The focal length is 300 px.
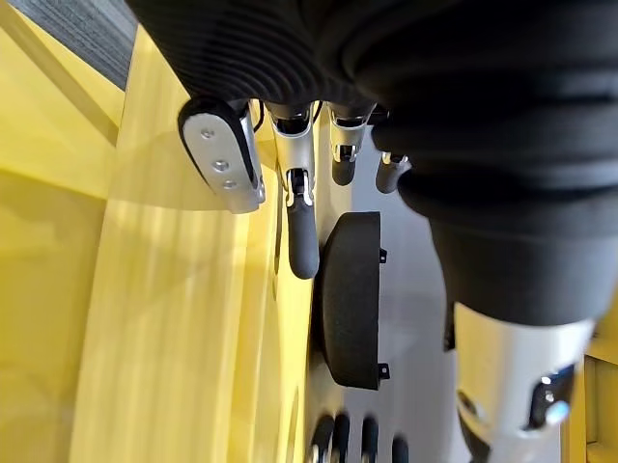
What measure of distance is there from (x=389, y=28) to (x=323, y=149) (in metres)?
0.21

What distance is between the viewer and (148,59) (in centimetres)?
13.0

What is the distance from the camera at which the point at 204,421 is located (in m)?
0.12

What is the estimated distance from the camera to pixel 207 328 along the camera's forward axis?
126 mm

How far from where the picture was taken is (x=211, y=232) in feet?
0.43

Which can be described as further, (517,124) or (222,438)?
(222,438)

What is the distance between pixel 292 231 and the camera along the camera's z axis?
152 mm

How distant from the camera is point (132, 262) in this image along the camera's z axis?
12.9 cm

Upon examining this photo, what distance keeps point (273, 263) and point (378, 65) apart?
10.7 cm

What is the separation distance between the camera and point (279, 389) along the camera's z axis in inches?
6.67

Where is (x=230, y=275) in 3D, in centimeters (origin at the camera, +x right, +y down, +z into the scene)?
(-3.6, 1.1, 12.8)

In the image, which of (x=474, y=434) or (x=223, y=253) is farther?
(x=223, y=253)

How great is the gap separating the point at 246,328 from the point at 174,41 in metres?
0.10

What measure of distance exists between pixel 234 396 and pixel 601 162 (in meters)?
0.13

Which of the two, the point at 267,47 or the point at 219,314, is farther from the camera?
the point at 219,314

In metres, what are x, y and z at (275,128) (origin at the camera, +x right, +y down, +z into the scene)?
(-0.016, -0.047, 0.119)

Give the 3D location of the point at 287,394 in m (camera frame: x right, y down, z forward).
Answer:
(-0.018, 0.092, 0.190)

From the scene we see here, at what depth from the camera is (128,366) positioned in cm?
12.5

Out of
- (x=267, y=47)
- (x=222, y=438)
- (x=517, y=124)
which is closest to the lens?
(x=517, y=124)

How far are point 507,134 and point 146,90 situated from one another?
144mm

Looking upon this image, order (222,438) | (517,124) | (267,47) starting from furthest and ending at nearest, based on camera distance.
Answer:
(222,438) → (267,47) → (517,124)

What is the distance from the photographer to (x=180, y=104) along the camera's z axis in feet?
0.43

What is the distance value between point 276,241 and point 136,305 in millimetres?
66
